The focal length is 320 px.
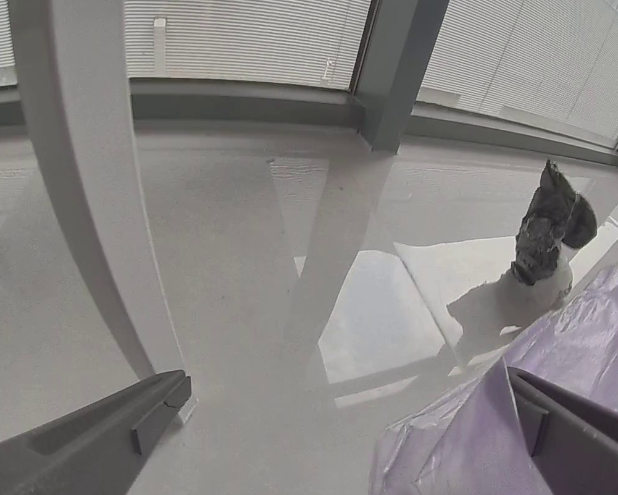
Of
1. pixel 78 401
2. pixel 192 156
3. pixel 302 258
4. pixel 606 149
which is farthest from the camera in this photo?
pixel 606 149

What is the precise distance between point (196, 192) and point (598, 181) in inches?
49.85

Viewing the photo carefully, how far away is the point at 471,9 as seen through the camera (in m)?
0.576

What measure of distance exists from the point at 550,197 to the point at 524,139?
0.618m

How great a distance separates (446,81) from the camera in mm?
714

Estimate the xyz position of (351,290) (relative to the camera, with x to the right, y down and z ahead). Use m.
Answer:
(0.052, 0.053, 0.388)

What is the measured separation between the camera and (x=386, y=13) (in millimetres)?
518

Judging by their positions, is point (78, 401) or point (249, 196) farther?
point (249, 196)

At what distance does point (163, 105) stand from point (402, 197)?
48.7cm

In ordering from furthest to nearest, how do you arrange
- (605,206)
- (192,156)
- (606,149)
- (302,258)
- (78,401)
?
(606,149)
(605,206)
(192,156)
(302,258)
(78,401)

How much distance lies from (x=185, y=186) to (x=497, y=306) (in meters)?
0.491

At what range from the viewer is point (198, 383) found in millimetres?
280

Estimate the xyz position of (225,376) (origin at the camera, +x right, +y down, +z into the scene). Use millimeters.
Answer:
(-79, 122, 289)

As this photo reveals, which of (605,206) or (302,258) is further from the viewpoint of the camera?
(605,206)

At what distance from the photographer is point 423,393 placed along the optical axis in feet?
1.023

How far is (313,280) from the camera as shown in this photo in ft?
1.275

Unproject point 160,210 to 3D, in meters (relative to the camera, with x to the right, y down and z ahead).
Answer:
(-0.206, -0.049, 0.420)

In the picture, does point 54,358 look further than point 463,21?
No

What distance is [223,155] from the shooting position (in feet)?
1.755

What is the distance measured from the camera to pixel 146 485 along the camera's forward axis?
8.23 inches

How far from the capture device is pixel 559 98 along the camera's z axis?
2.659 feet

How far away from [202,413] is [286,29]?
0.665 metres

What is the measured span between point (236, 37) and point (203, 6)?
90 millimetres
